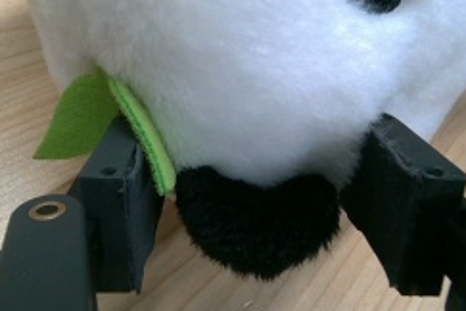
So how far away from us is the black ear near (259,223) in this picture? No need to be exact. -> Roughly 0.09 meters.
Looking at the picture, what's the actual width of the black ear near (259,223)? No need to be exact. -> Roughly 0.02 meters.
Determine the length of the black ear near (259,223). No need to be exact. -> Roughly 0.03 meters.
